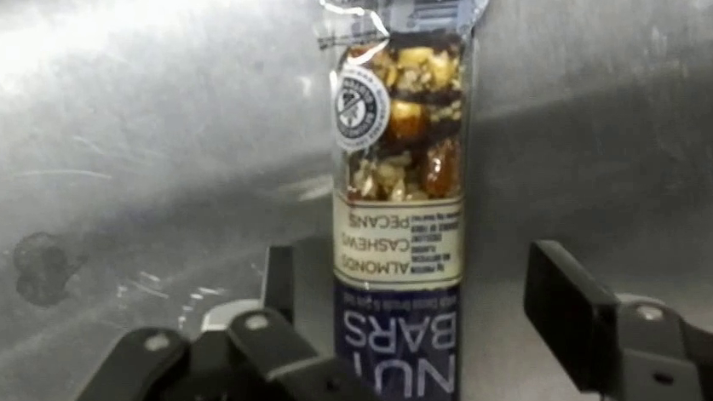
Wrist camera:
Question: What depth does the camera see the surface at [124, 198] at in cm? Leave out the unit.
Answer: 17.7

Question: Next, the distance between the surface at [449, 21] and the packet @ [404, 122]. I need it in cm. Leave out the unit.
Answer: 2.6

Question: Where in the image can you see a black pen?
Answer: Not in the image.

